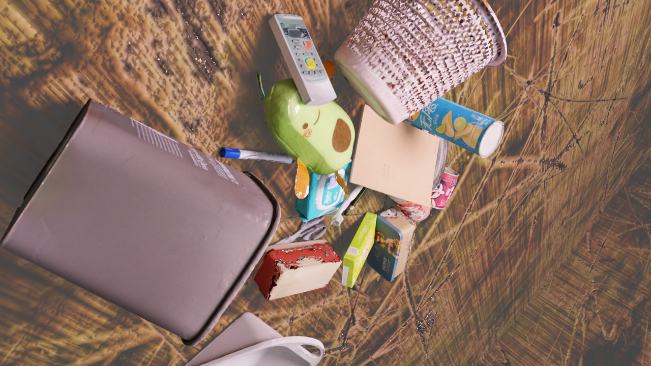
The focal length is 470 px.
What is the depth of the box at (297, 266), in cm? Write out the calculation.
Opposite edges: (253, 278), (340, 258)
True size across the line of sight ≈ 17.3 cm
Apparent size = sqrt((340 - 253)^2 + (278 - 258)^2) = 89 px
Distance from the camera = focal length * true size / apparent size = 470 * 17.3 / 89 = 91.4 cm
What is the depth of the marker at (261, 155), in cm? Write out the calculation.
Opposite edges: (219, 152), (293, 159)
True size across the line of sight ≈ 11.9 cm
Apparent size = sqrt((293 - 219)^2 + (159 - 152)^2) = 74 px
Distance from the camera = focal length * true size / apparent size = 470 * 11.9 / 74 = 75.6 cm
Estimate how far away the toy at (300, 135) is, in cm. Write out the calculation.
Opposite edges: (279, 81), (305, 196)
True size across the line of sight ≈ 18.4 cm
Apparent size = sqrt((305 - 279)^2 + (196 - 81)^2) = 118 px
Distance from the camera = focal length * true size / apparent size = 470 * 18.4 / 118 = 73.3 cm
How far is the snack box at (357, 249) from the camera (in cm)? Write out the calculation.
Opposite edges: (375, 214), (342, 284)
True size across the line of sight ≈ 16.9 cm
Apparent size = sqrt((375 - 342)^2 + (284 - 214)^2) = 77 px
Distance from the camera = focal length * true size / apparent size = 470 * 16.9 / 77 = 103.2 cm
